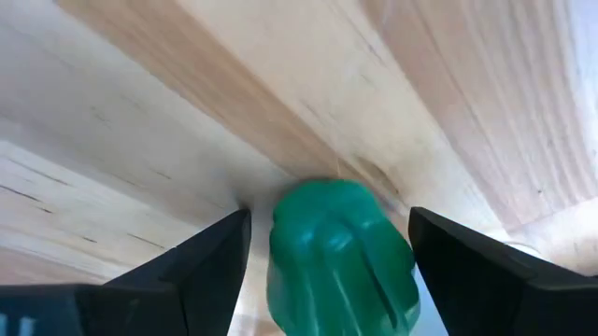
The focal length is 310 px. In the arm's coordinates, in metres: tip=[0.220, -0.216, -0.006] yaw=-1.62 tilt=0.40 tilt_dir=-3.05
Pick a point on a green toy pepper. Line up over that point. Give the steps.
Green toy pepper: at (343, 288)
Spot straight below the gripper: (334, 220)
Error right in the image ≈ -0.001 m
Error up in the image ≈ 0.005 m, ignoring height (the point only appears below the landing spot because of the viewpoint)
Image right, in the arm's axes = (cos(yaw), sin(yaw)) = (cos(-1.62), sin(-1.62)) = (-0.049, -0.999)
Image up, in the arm's axes = (-sin(yaw), cos(yaw)) = (0.999, -0.049)
Move = error right * image right + error up * image up = -0.001 * (-0.049, -0.999) + 0.005 * (0.999, -0.049) = (0.005, 0.001) m
Target = tip + move = (0.220, -0.216) + (0.005, 0.001) = (0.225, -0.215) m
Length of the move = sqrt(0.005^2 + 0.001^2) = 0.005 m
Lined up to begin with (within 0.02 m)? 0.005 < 0.02, so yes
